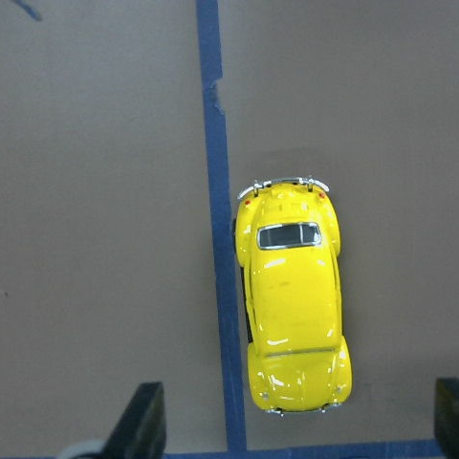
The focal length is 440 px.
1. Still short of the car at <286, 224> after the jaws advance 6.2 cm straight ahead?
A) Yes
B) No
B)
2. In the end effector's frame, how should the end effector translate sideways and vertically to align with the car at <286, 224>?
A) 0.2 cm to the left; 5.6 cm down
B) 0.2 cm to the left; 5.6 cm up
B)
